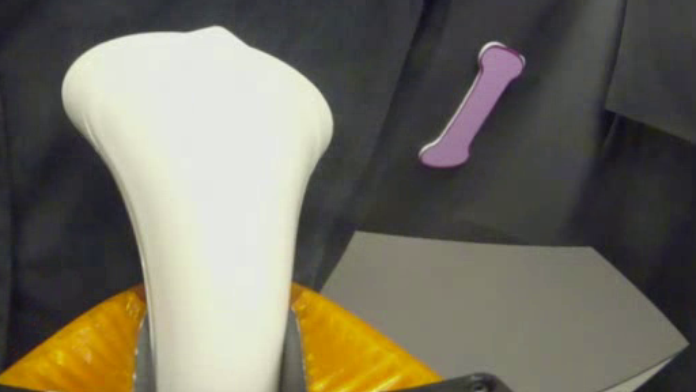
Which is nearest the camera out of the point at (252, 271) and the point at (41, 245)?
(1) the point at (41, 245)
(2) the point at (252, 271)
2
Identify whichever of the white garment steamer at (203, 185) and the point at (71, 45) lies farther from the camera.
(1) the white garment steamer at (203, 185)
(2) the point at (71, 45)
2
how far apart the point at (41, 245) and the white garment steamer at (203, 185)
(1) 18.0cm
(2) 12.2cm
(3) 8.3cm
2
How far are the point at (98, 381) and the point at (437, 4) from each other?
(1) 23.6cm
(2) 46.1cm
1
